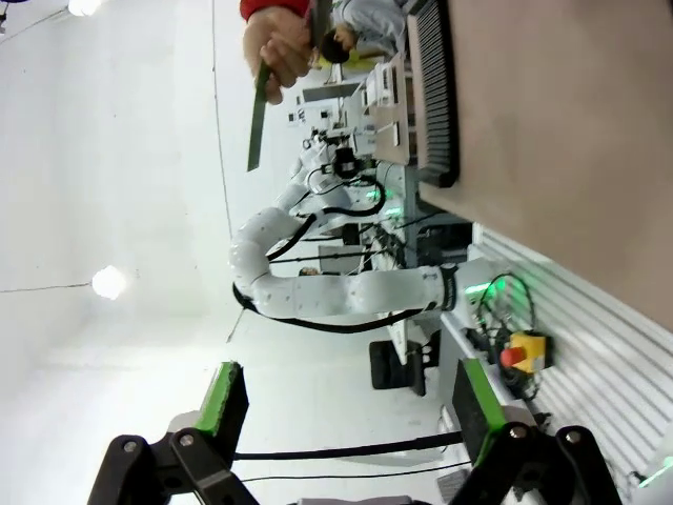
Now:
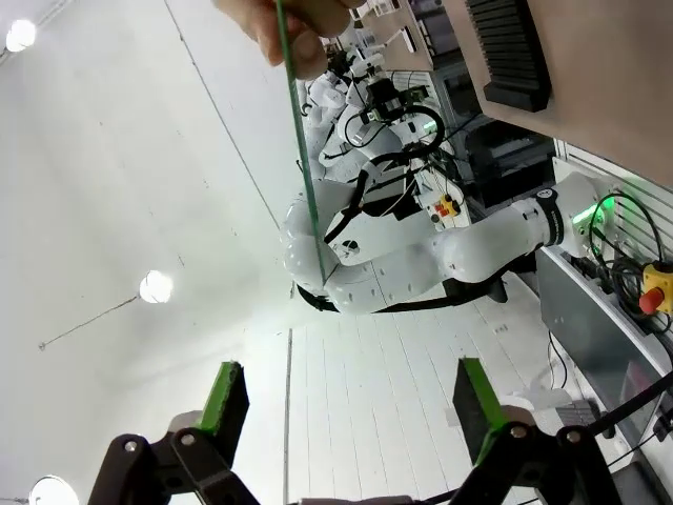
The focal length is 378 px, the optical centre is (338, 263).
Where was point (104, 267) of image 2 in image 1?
[67, 250]
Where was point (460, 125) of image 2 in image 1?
[417, 218]
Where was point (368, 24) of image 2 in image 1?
[373, 114]
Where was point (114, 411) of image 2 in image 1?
[28, 385]
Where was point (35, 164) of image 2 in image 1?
[43, 127]
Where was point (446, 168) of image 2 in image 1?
[396, 254]
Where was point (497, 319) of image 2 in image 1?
[414, 413]
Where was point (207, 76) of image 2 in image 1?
[223, 112]
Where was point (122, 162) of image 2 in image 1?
[119, 160]
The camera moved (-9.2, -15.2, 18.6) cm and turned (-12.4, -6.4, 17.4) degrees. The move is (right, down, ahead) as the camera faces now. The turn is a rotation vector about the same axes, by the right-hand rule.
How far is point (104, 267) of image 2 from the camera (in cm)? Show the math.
Match in image 1: (67, 250)
Lens distortion: too large to triangulate
Estimated depth ≈ 535.7 cm
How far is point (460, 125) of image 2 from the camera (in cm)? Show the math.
Match in image 1: (417, 218)
Lens distortion: too large to triangulate
Estimated depth ≈ 169.2 cm
